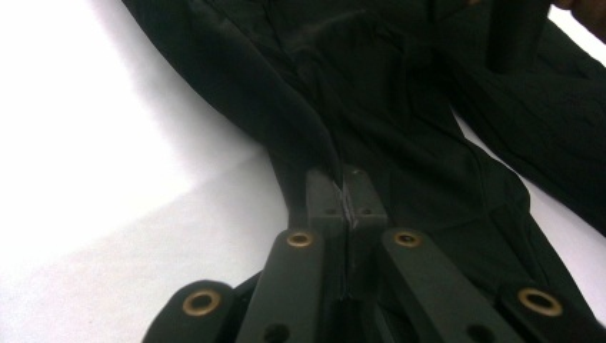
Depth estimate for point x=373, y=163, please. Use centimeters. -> 17.1 cm
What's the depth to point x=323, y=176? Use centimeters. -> 10.4 cm
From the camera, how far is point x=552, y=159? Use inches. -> 8.4 in
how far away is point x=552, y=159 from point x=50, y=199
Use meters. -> 0.286 m
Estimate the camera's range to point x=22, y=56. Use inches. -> 5.5 in
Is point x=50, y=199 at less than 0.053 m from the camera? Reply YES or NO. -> NO
